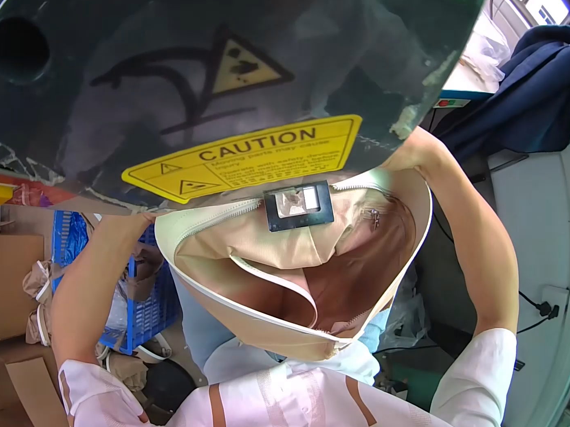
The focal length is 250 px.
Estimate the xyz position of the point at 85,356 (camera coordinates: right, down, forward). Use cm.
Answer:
(-24.4, 18.4, 20.1)

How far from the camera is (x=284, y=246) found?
0.253m

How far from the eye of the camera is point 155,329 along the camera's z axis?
2.754ft

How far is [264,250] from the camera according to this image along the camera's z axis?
253mm

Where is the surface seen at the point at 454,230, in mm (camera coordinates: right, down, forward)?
(206, 18, 250)

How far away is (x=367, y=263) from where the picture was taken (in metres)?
0.389

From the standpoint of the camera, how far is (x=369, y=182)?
0.846ft

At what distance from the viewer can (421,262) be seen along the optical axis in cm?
91.8

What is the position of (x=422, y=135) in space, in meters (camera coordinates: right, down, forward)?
(0.145, -0.080, 0.223)

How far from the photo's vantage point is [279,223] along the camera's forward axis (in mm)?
238

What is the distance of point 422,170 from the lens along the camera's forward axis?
248 mm

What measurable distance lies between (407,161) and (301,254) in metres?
0.146

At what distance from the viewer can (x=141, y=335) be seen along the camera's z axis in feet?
2.368
